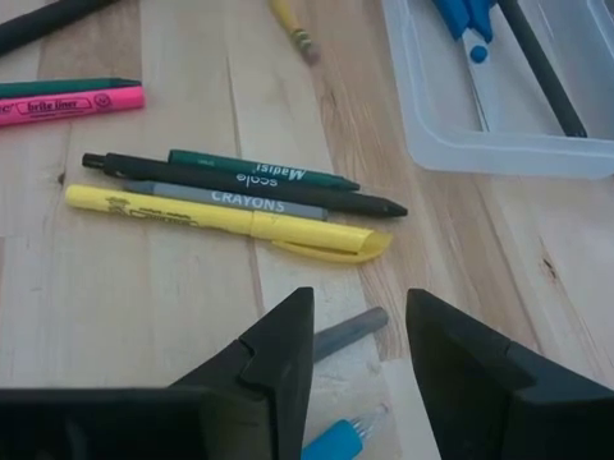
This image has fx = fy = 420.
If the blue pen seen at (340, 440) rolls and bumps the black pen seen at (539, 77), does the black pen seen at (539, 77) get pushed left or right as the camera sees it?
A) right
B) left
A
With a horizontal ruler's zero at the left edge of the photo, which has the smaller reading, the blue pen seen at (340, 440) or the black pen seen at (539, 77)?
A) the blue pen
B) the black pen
A
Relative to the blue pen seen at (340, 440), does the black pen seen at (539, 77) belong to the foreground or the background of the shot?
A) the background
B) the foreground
A
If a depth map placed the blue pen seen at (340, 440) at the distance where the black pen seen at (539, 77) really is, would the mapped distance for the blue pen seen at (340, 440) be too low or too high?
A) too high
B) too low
A
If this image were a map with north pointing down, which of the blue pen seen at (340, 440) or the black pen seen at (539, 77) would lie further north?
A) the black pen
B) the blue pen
B
